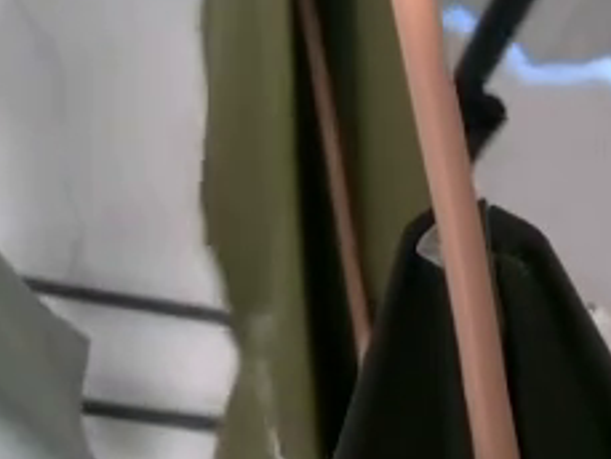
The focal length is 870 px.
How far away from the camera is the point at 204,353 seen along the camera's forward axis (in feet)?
3.830

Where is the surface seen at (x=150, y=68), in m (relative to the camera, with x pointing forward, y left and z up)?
(1.328, 0.228, 0.242)

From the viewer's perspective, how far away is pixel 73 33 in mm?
1331

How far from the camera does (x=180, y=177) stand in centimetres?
126.1

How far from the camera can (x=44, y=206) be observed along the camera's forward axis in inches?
47.88

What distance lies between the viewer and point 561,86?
1423mm

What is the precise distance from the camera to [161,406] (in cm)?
113.4

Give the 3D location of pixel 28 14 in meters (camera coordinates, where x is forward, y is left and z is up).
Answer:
(1.333, 0.408, 0.319)

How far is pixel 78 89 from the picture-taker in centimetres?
129.5

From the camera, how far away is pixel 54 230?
3.949 ft

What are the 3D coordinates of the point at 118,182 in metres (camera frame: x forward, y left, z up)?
(1.244, 0.258, 0.066)

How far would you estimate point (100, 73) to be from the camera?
4.300 ft
